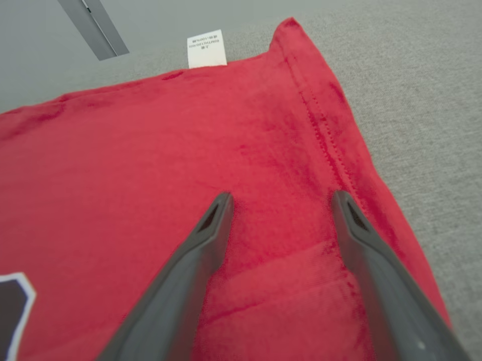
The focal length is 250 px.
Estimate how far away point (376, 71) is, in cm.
15.4
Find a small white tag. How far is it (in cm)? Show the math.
Position in the image: (207, 55)
Edges: (187, 53), (224, 47)
Apparent span = sqrt((224 - 187)^2 + (53 - 47)^2) = 37 px
Real span ≈ 2.6 cm
Distance = focal length * real span / apparent span = 250 * 2.6 / 37 = 17.6 cm
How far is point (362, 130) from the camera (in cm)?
12.4
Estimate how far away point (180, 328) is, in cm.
6.1
